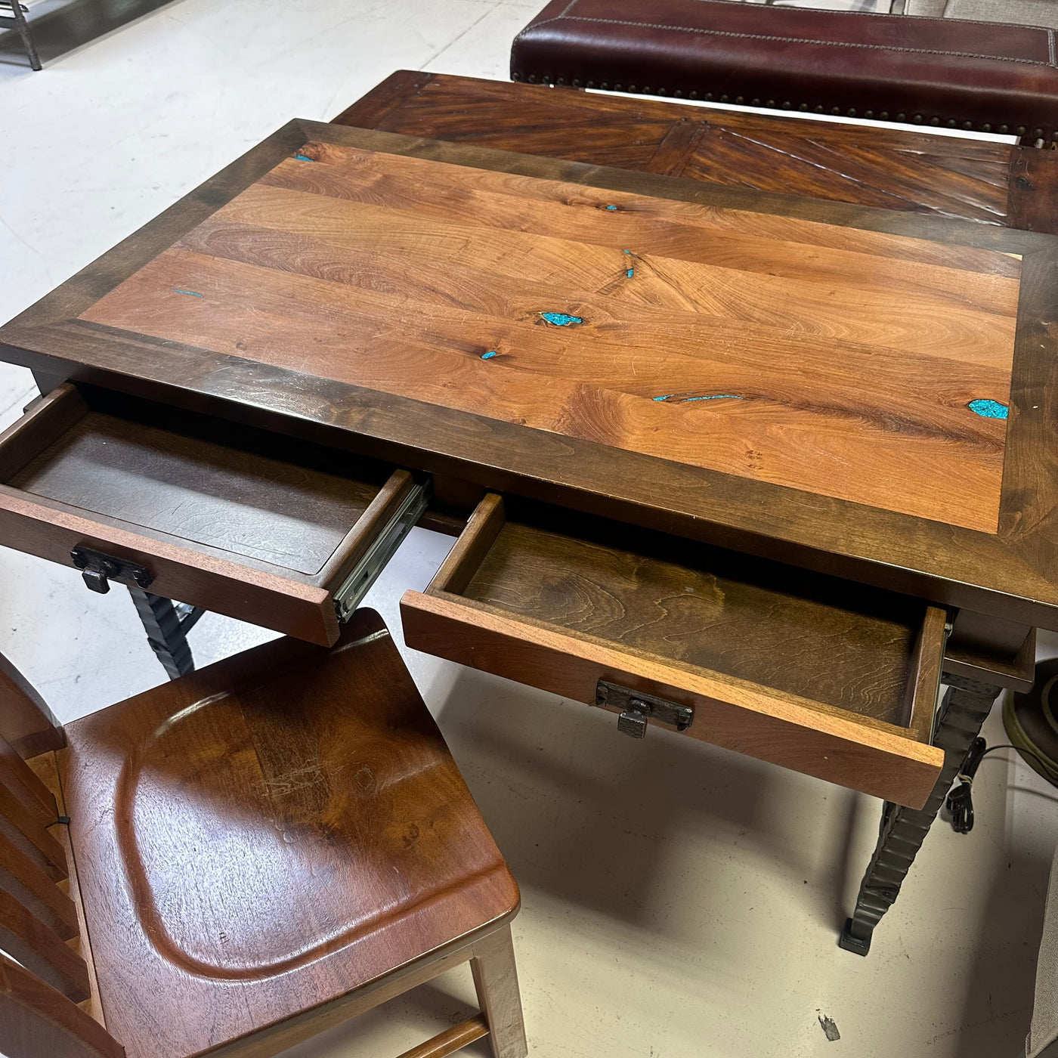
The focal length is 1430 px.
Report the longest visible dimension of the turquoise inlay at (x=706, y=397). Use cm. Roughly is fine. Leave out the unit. 10
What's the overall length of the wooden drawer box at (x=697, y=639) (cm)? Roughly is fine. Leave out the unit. 53
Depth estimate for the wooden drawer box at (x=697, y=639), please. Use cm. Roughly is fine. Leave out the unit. 151
